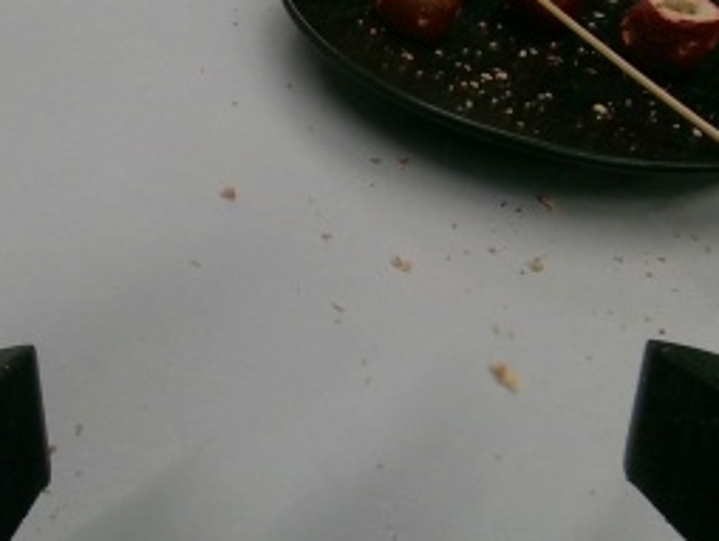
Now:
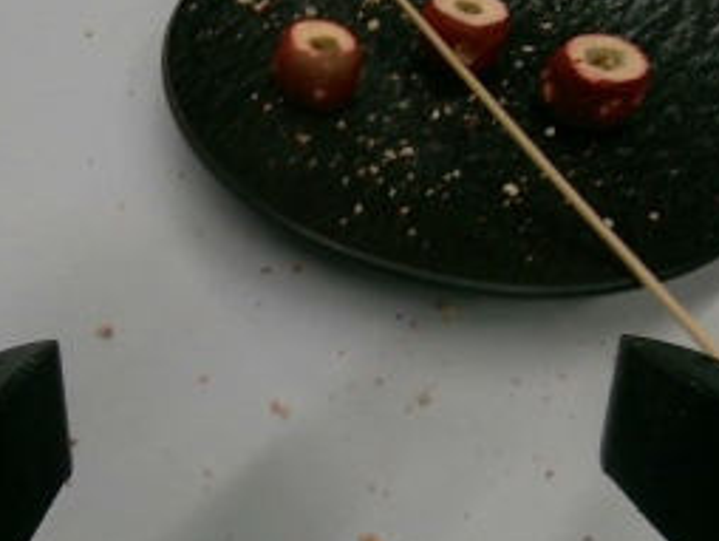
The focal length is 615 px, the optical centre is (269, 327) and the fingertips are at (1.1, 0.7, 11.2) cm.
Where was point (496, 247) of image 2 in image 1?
[599, 142]
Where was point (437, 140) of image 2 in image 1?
[526, 71]
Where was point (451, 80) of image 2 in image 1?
[534, 29]
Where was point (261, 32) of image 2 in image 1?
out of view
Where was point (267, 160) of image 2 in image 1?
[380, 63]
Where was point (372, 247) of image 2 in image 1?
[490, 124]
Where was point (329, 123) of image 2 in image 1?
[428, 50]
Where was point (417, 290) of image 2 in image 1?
[519, 185]
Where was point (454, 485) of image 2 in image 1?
[574, 334]
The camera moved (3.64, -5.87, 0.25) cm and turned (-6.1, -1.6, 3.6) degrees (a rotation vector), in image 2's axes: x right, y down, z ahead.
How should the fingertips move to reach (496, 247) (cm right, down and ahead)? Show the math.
Same point in image 1: (599, 142)
Lens distortion: small
With the camera's turn undone = (599, 142) rotated by (6.1, 1.6, -3.6) degrees = (621, 42)
Parallax in y = 42 − 247 = -205 px
Pixels from centre = 42 − 327 = -285 px
Depth = (focal length × move down − pixels from centre × move ahead) / parallax = (615 × (-5.87) − (-285) × 0.25) / (-205) = (-3610.05 − (-71.25)) / (-205) = -3538.8 / (-205) = 17.3 cm
Right of the camera = (x − centre x) × depth / focal length = (496 − 269) × 17.3 / 615 = 6.4 cm
Down from the camera = (y − centre y) × depth / focal length = (247 − 327) × 17.3 / 615 = -2.3 cm
From the fingertips = (right, down, depth) − fingertips = (6.4, -2.3, 17.3) − (1.1, 0.7, 11.2) = (5.3, -3.0, 6.1) cm
If I closed now, would that point be between the fingertips? no
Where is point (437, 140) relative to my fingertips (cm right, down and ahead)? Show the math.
Same point in image 1: (526, 71)
Lens distortion: small
With the camera's turn undone = (526, 71) rotated by (6.1, 1.6, -3.6) degrees = (541, -31)
Parallax in y = -31 − 140 = -171 px
Pixels from centre = -31 − 327 = -358 px
Depth = (focal length × move down − pixels from centre × move ahead) / parallax = (615 × (-5.87) − (-358) × 0.25) / (-171) = (-3610.05 − (-89.5)) / (-171) = -3520.55 / (-171) = 20.6 cm
Right of the camera = (x − centre x) × depth / focal length = (437 − 269) × 20.6 / 615 = 5.6 cm
Down from the camera = (y − centre y) × depth / focal length = (140 − 327) × 20.6 / 615 = -6.3 cm
From the fingertips = (right, down, depth) − fingertips = (5.6, -6.3, 20.6) − (1.1, 0.7, 11.2) = (4.5, -7.0, 9.4) cm
If I closed now, would that point be between the fingertips? no
